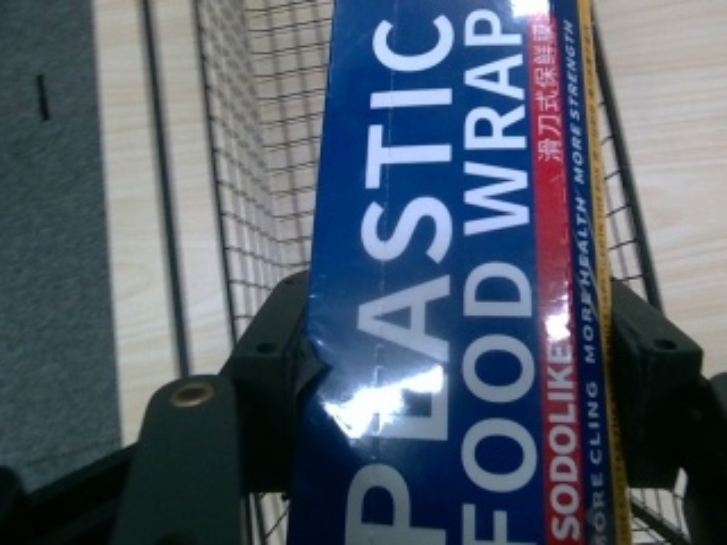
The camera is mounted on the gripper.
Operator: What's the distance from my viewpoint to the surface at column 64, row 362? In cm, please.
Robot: 97.3 centimetres
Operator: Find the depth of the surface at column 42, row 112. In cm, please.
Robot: 102.6 centimetres
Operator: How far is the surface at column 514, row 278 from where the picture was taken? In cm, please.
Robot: 7.1 centimetres
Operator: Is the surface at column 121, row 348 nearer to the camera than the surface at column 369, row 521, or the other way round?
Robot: the surface at column 369, row 521
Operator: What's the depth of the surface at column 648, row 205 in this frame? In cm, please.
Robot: 24.1 centimetres
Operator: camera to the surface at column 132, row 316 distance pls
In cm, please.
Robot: 26.5 centimetres
